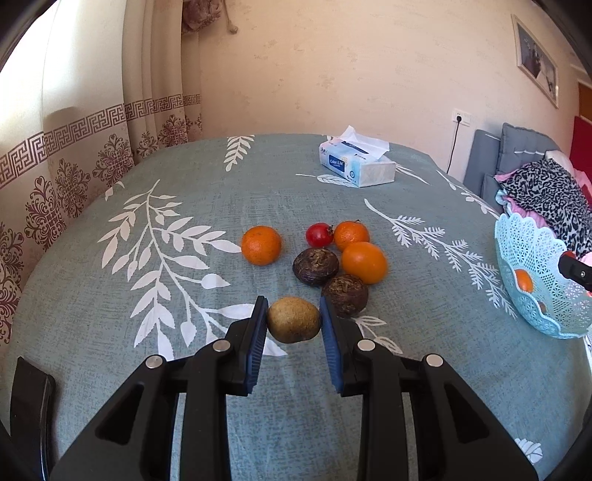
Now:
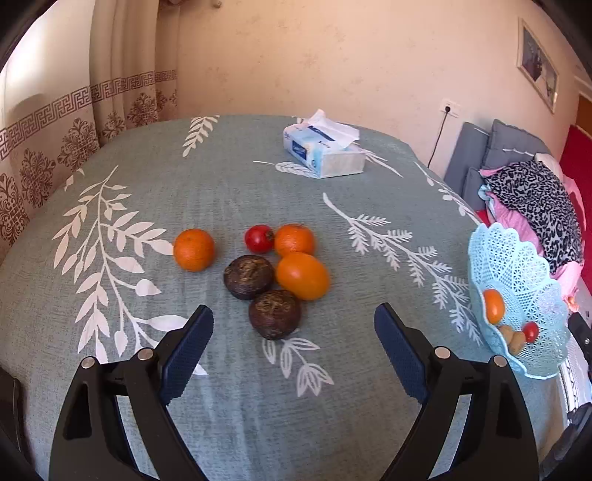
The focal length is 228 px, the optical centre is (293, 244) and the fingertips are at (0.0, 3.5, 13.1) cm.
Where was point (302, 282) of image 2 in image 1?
[366, 266]
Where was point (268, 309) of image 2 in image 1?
[342, 288]
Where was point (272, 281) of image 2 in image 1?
[338, 268]
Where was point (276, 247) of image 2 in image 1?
[337, 241]
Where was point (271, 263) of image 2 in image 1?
[334, 254]
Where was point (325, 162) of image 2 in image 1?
[363, 172]
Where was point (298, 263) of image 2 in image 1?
[361, 250]
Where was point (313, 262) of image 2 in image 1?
[374, 249]
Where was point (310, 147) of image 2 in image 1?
[348, 159]
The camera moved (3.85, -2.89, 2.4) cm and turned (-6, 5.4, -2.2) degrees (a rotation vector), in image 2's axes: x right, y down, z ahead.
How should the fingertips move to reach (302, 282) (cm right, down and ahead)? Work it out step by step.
Same point in image 1: (366, 266)
Lens distortion: too large to triangulate
Depth ≈ 17.2 cm
Right of the camera = (x - centre x) * depth / focal length = (302 - 293) * 17.2 / 228 = 0.7 cm
Down from the camera = (y - centre y) * depth / focal length = (282 - 244) * 17.2 / 228 = 2.9 cm
From the fingertips = (right, down, depth) - fingertips = (0.7, 2.9, 17.2) - (0.0, 3.5, 13.1) = (0.7, -0.6, 4.1) cm
Is that point where the fingertips would close? no
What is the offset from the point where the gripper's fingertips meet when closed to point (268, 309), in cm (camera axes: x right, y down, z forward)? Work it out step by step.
Same point in image 1: (342, 288)
Lens distortion: small
With the camera's turn undone = (342, 288) rotated by (6, -5.4, 2.2) degrees = (318, 265)
Disparity in x = 318 - 268 = 50 px
Pixels from centre = 318 - 293 = 25 px
Depth = (focal length * move right - pixels from centre * move ahead) / disparity = (228 * 3.85 - 25 * 2.4) / 50 = (877.8 - 60) / 50 = 817.8 / 50 = 16.4 cm
Right of the camera = (x - centre x) * depth / focal length = (268 - 293) * 16.4 / 228 = -1.8 cm
Down from the camera = (y - centre y) * depth / focal length = (309 - 244) * 16.4 / 228 = 4.7 cm
From the fingertips = (right, down, depth) - fingertips = (-1.8, 4.7, 16.4) - (0.0, 3.5, 13.1) = (-1.8, 1.2, 3.3) cm
Is that point where the fingertips would close? no
